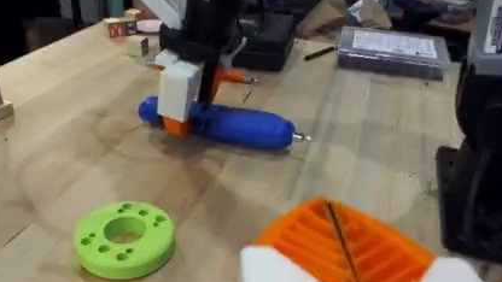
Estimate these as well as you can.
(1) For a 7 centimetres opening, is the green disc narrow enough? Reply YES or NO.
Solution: NO.
